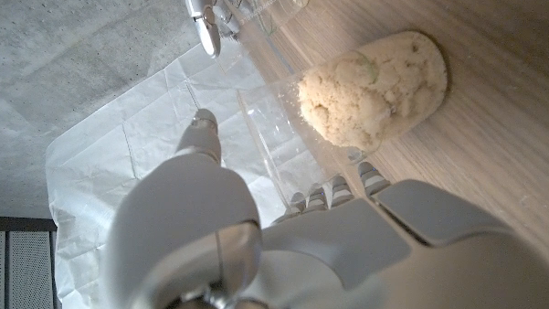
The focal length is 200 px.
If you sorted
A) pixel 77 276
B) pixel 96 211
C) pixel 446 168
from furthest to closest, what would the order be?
pixel 96 211 → pixel 77 276 → pixel 446 168

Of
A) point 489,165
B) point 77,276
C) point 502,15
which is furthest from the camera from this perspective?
point 77,276

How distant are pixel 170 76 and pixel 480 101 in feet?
3.097

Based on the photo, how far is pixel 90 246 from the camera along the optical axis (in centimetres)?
62.5

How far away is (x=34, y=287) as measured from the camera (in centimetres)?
103.8

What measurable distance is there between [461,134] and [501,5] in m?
0.074

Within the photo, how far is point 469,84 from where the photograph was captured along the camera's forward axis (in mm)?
126

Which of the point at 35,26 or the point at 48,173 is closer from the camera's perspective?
the point at 35,26

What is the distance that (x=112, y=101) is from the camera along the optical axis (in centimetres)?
85.7

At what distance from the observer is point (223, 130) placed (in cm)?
70.9

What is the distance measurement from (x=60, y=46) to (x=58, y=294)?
72.7cm

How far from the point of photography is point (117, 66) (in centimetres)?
81.4

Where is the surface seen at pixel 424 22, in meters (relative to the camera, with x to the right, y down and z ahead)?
(0.095, -0.077, 0.133)

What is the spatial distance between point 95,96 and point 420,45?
1.132 metres

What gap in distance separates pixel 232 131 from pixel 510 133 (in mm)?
649

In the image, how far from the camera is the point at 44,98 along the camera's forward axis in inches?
30.24

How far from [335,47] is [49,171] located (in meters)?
1.129

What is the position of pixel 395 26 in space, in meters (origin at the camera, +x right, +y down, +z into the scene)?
(0.088, -0.086, 0.153)

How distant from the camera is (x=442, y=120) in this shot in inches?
6.08

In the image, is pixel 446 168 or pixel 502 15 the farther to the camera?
pixel 446 168

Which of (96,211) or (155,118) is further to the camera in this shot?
(155,118)

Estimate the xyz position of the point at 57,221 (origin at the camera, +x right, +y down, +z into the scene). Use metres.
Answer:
(-0.758, 0.216, 0.685)

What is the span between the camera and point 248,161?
642 millimetres
